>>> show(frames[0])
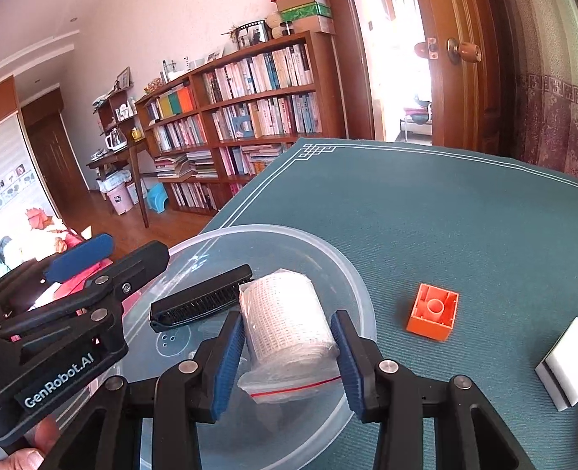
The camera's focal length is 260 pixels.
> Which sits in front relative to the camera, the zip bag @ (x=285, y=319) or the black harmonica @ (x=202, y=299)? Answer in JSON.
{"value": "zip bag"}
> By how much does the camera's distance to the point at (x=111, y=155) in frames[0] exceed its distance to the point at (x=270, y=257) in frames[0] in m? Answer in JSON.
{"value_m": 1.632}
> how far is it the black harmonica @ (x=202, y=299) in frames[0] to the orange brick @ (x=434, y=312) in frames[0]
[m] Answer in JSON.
{"value_m": 0.176}
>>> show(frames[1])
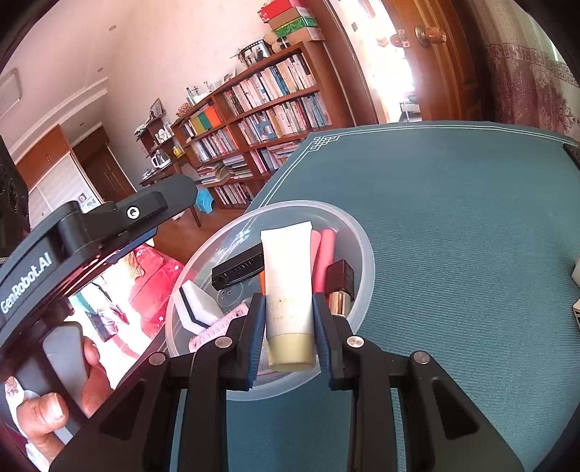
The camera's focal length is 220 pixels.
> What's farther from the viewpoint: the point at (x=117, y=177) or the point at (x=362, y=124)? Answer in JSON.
{"value": "point at (x=117, y=177)"}
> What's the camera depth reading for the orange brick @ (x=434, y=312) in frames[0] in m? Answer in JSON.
{"value_m": 0.154}
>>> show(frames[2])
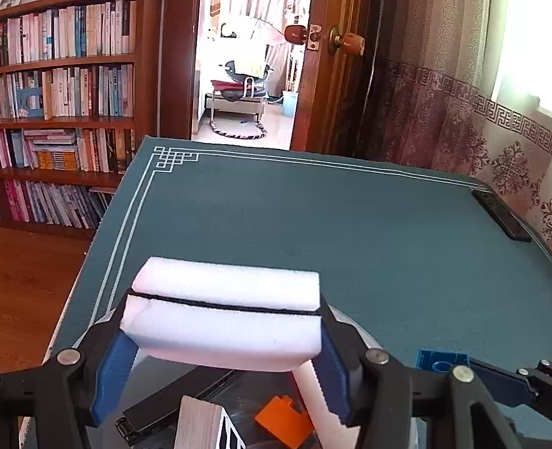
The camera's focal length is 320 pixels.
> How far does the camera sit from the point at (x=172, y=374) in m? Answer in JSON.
{"value_m": 0.190}
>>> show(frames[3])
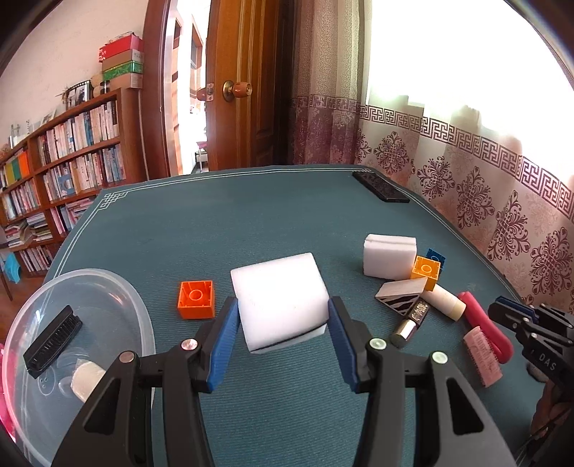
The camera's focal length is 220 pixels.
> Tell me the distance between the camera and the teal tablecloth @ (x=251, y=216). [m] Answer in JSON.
{"value_m": 0.340}
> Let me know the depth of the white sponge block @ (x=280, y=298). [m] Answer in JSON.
{"value_m": 0.119}
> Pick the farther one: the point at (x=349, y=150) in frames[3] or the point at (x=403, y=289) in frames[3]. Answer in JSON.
{"value": "point at (x=349, y=150) in frames[3]"}
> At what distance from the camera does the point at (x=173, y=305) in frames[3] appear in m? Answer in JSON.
{"value_m": 0.198}
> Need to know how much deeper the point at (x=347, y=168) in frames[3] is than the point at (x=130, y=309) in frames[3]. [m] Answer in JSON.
{"value_m": 0.417}
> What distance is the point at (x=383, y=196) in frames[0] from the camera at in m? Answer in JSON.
{"value_m": 0.307}
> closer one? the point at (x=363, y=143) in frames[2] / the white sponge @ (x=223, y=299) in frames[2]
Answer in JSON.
{"value": "white sponge @ (x=223, y=299) in frames[2]"}
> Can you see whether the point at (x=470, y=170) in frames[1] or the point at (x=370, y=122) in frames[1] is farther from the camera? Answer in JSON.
{"value": "point at (x=370, y=122) in frames[1]"}
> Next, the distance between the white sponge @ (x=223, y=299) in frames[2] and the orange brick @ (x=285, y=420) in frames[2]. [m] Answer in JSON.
{"value_m": 0.112}
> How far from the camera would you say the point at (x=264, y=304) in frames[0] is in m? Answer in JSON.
{"value_m": 0.101}
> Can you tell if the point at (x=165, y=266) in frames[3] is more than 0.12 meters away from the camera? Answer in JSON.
{"value": true}
